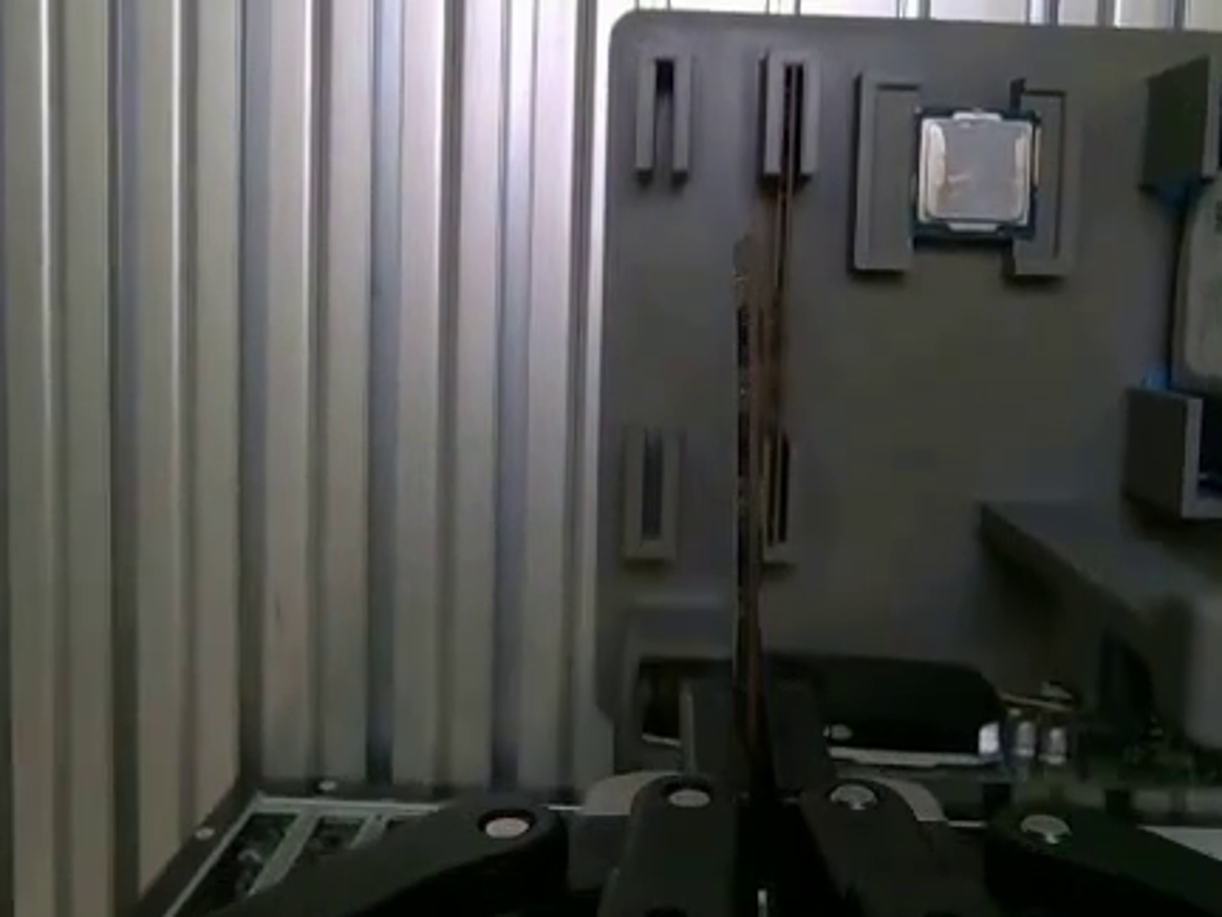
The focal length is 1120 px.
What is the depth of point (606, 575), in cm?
33.8
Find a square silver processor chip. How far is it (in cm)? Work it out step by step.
Position in the image: (977, 157)
Edge pixels: (973, 234), (978, 112)
Size in the image = √((978 - 973)² + (234 - 112)²) = 122 px
True size ≈ 3.4 cm
Distance = focal length · true size / size in the image = 1120 · 3.4 / 122 = 31.2 cm
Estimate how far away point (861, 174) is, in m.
0.320
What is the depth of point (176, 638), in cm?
34.4
